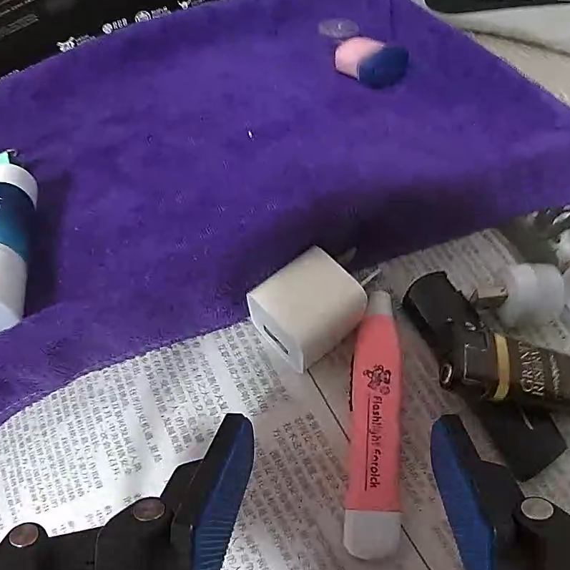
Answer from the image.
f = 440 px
the pink flashlight pen at (375, 425) est. width: 1.5 cm
camera range to the pink flashlight pen at (375, 425): 12.7 cm
deeper of the purple towel at (221, 160) and the newspaper at (178, 389): the purple towel
the purple towel at (221, 160) ↔ the newspaper at (178, 389) distance: 10.8 cm
